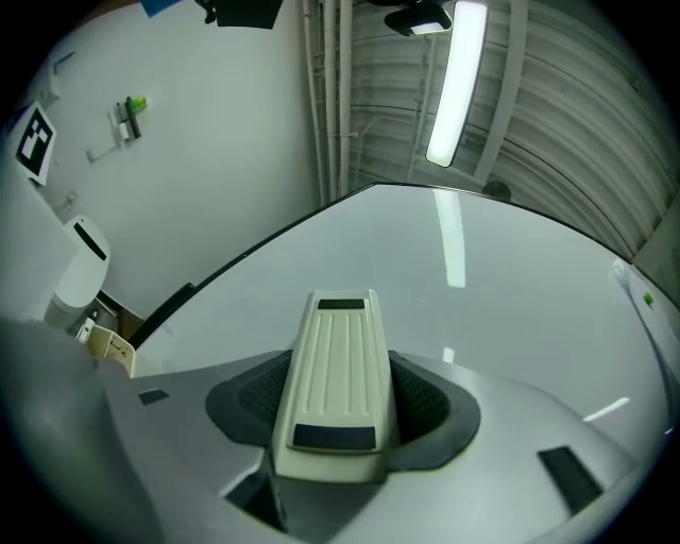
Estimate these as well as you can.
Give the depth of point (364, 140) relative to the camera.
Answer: ~58.2 inches
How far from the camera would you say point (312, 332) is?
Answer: ~4.2 inches
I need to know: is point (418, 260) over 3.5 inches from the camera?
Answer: Yes
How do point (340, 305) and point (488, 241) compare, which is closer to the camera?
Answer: Point (340, 305)
